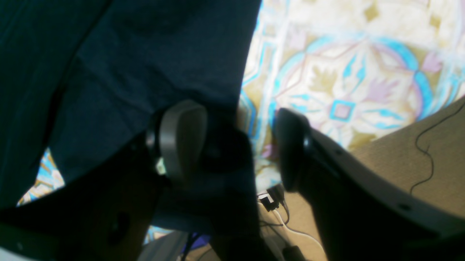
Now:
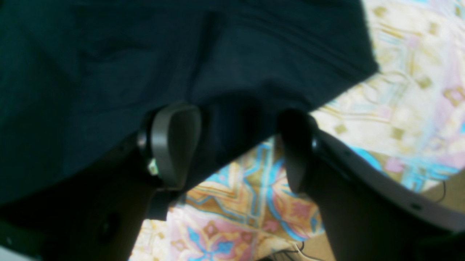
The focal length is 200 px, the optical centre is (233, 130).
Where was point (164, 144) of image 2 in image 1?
moved
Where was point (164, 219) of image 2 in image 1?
hidden
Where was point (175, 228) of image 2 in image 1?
hidden
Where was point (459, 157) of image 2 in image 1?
out of view
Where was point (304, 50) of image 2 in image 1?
out of view
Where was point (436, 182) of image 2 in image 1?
out of view
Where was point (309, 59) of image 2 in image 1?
out of view
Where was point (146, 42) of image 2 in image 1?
out of view
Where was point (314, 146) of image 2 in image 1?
on the gripper
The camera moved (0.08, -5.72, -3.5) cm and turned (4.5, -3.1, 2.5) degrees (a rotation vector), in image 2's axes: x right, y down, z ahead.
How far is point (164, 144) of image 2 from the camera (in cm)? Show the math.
Same point in image 1: it moved, so can't triangulate
Estimated depth ≈ 7.9 cm
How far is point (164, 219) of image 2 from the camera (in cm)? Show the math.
Same point in image 1: hidden, so can't triangulate
Estimated depth ≈ 19.8 cm
